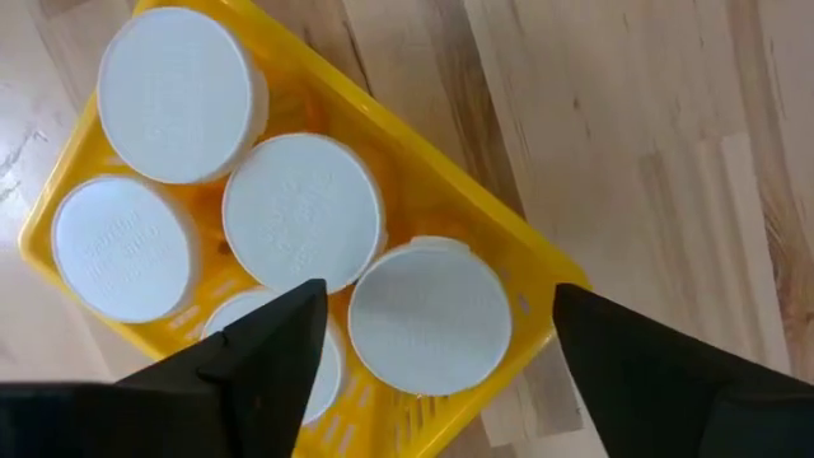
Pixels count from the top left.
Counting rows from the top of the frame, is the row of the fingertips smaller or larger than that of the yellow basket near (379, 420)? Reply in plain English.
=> The row number is smaller for the fingertips.
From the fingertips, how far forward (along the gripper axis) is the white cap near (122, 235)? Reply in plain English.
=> In the gripper's forward direction, the gap from the tips to the white cap near (122, 235) measures 8 mm.
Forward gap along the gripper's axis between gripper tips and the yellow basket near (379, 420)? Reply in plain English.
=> Depth-wise, along the approach, the yellow basket lies in front of the fingers by 20 mm.
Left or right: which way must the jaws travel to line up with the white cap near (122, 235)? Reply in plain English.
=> Relative to the end effector, the white cap near (122, 235) falls on the left.
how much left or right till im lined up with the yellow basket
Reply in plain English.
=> With respect to the gripper tips, the lateral displacement of the yellow basket is 21 mm to the left.
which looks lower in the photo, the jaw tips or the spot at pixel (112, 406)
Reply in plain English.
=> The spot at pixel (112, 406) is lower in the photo.
